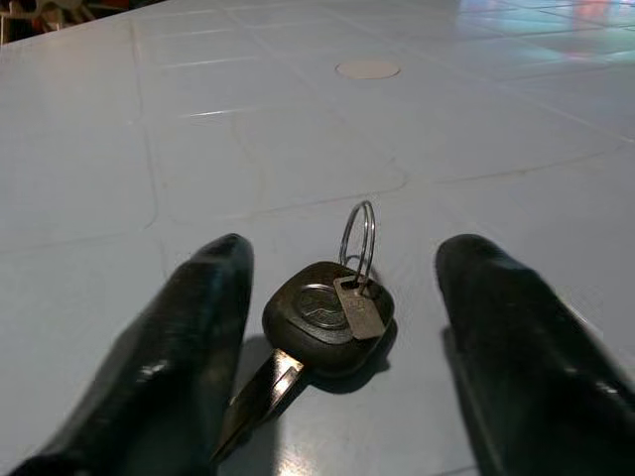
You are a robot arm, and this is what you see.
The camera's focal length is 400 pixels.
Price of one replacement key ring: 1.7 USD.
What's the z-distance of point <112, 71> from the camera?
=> 335 millimeters
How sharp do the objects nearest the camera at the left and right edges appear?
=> Blurred and out of focus
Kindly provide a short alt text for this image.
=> A key with a ring and tag lies between two black gripper fingers on a pale surface.
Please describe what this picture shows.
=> A key with a dark head, a metal ring and a small metal tag rests on a pale, glossy surface between two blurred black gripper fingers.
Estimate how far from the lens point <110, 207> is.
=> 176 millimeters
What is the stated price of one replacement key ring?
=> The stated price is 1.7 USD.
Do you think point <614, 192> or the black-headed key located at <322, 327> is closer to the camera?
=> the black-headed key located at <322, 327>
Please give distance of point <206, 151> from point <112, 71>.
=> 194 millimeters
